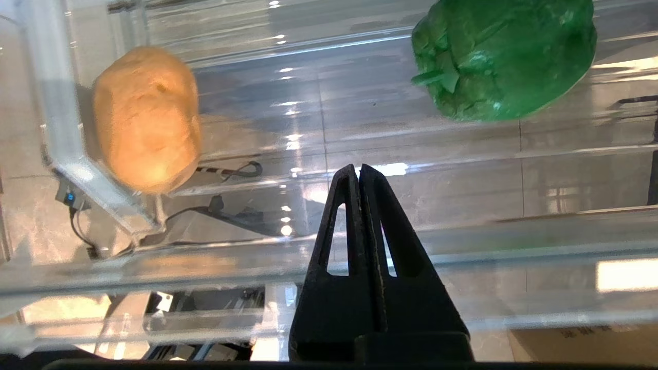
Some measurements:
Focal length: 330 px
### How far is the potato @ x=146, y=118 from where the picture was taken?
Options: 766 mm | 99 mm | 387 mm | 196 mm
196 mm

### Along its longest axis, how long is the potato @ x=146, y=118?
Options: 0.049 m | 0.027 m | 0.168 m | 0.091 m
0.091 m

